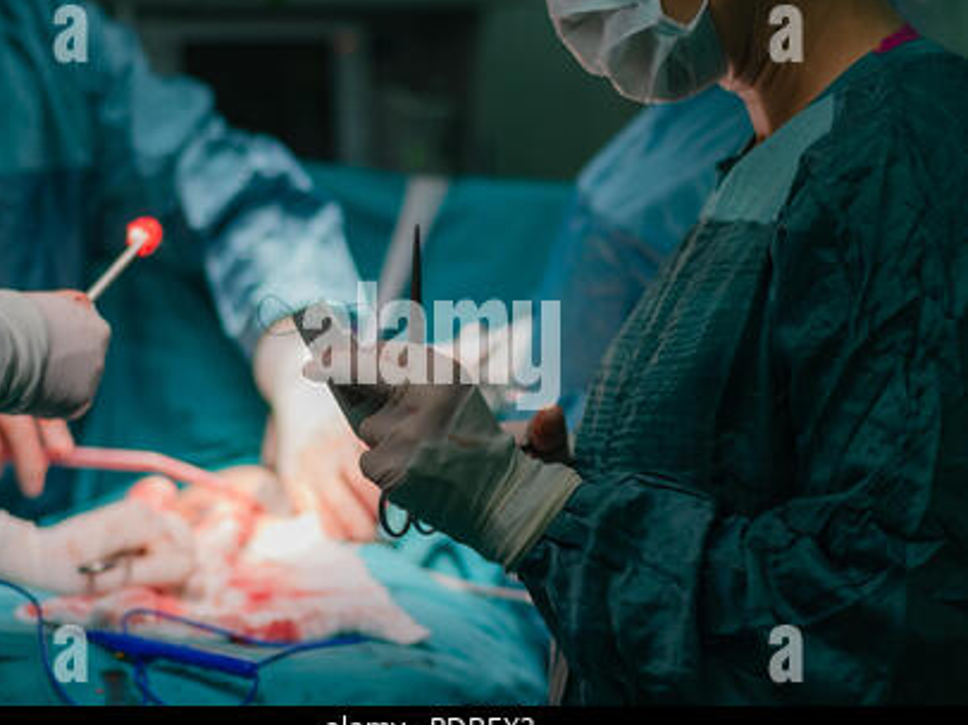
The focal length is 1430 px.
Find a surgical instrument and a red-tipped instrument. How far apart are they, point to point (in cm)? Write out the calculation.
Surgical instrument: at (418, 342), depth: about 87.0 cm
Red-tipped instrument: at (134, 249), depth: about 103.6 cm
Offset across the image: about 21.9 cm
Depth offset = 103.6 - 87.0 = 16.6 cm
Distance = sqrt(offset across the image^2 + depth offset^2) = sqrt(21.9^2 + 16.6^2) = 27.5 cm
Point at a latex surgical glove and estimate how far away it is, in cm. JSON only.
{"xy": [60, 547], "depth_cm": 106.1}
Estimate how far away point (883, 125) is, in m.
0.779
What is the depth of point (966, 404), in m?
0.741
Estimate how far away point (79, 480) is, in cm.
110.1
